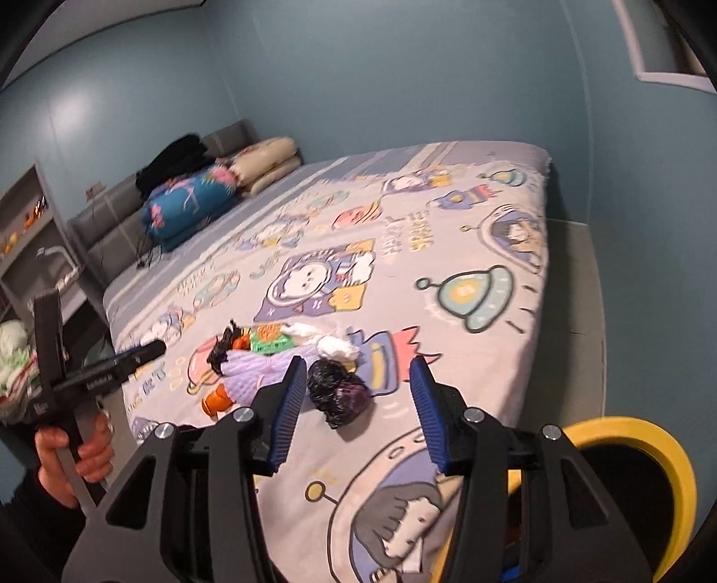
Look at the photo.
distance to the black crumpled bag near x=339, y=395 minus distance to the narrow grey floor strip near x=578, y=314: -49.7 centimeters
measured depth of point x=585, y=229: 114.7 centimeters
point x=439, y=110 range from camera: 129.0 centimeters
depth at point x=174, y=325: 65.8 centimeters
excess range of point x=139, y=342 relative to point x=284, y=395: 55.5 centimeters
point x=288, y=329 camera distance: 43.9 centimeters
